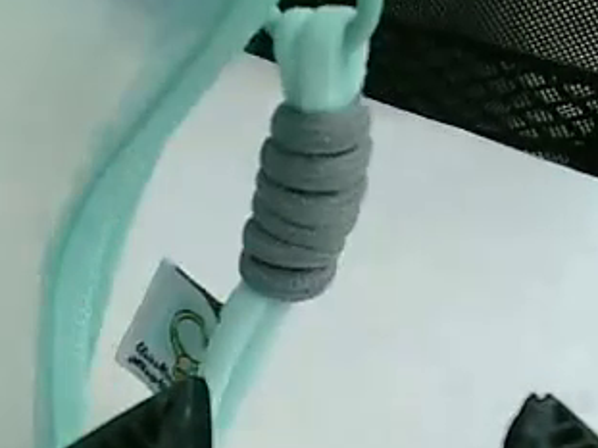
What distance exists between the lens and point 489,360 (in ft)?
1.085

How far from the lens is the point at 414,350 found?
1.069 feet

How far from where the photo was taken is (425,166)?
0.408m

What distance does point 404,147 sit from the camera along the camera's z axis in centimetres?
41.5

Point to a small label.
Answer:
(164, 343)

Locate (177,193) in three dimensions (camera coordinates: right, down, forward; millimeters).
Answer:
(-51, -13, 361)

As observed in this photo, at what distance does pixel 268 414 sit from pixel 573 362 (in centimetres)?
12.6

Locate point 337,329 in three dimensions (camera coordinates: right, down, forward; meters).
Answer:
(0.015, 0.040, 0.326)

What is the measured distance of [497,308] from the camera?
0.352 m

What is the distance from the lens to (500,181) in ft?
1.351

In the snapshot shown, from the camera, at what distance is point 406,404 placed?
0.307 m

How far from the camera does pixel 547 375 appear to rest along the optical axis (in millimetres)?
331
